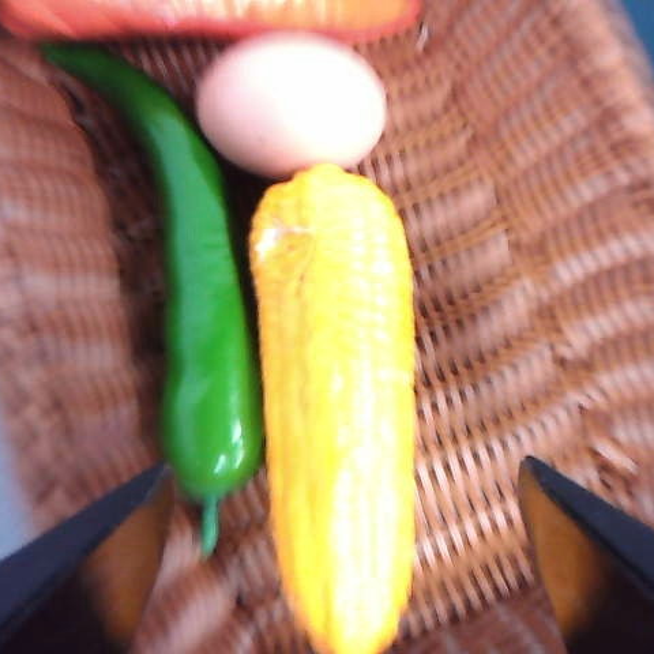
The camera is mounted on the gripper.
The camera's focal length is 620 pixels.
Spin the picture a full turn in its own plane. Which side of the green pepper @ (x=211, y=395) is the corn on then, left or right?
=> right
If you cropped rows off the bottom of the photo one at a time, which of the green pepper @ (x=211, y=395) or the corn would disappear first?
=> the green pepper
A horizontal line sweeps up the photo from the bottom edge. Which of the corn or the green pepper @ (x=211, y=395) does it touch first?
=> the green pepper
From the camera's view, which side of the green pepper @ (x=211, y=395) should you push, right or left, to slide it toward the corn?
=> left
